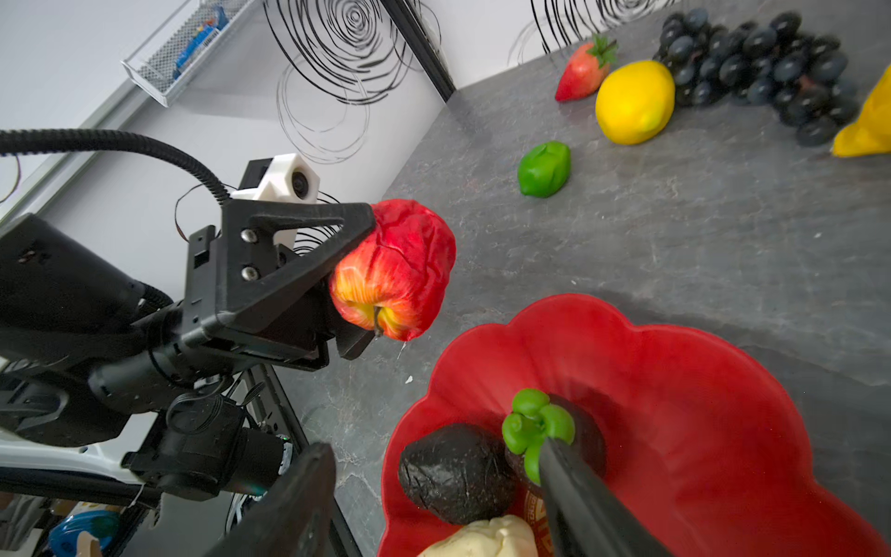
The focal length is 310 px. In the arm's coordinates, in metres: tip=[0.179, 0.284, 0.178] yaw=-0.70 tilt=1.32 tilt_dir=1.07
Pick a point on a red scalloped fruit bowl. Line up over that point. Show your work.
Red scalloped fruit bowl: at (710, 474)
Going straight down, the gripper lands at: (602, 529)
Offset right in the picture ≈ 0.065 m
Offset up in the picture ≈ 0.014 m
Picture right, in the arm's axes = (cos(yaw), sin(yaw)) = (cos(-0.70), sin(-0.70)) = (0.765, -0.644)
Picture up, in the arm's axes = (-sin(yaw), cos(yaw)) = (0.644, 0.765)
Move = offset right * picture right + offset up * picture up = 0.065 * (0.765, -0.644) + 0.014 * (0.644, 0.765) = (0.059, -0.031) m
New position = tip + move = (0.179, 0.284) + (0.059, -0.031) = (0.238, 0.253) m
Distance to move = sqrt(0.059^2 + (-0.031)^2) = 0.067 m
Lined up before the move (within 0.02 m)? 0.067 >= 0.02, so no
